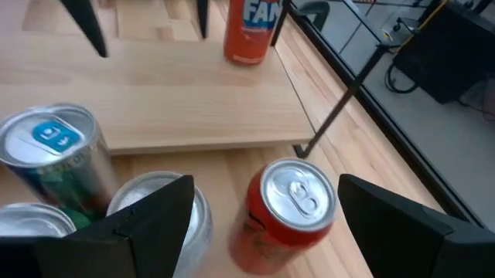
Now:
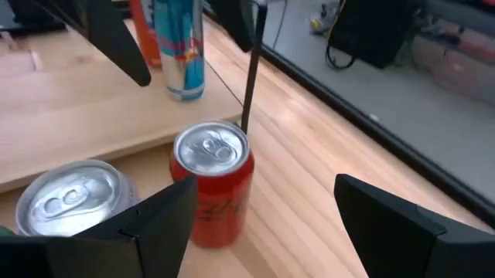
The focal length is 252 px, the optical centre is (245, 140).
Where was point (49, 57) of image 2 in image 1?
[132, 21]
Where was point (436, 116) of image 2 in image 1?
[490, 173]
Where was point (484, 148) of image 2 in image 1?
out of view
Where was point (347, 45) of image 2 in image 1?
[415, 70]
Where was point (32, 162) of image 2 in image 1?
[105, 135]
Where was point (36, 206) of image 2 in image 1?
hidden
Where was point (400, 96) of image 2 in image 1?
[454, 140]
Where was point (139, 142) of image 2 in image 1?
[206, 142]
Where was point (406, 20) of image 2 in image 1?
[492, 59]
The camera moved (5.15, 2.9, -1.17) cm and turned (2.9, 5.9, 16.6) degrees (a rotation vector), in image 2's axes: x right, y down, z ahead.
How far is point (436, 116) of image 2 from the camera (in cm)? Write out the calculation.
Same point in image 1: (490, 173)
Lens distortion: small
With the camera's turn undone = (490, 173) rotated by (-2.9, -5.9, -16.6) degrees = (445, 120)
Disparity in x = 445 - 436 = 9 px, too small to triangulate
Depth ≈ 178.6 cm
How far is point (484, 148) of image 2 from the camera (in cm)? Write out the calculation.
Same point in image 1: out of view, so can't triangulate
Depth ≈ 159.6 cm
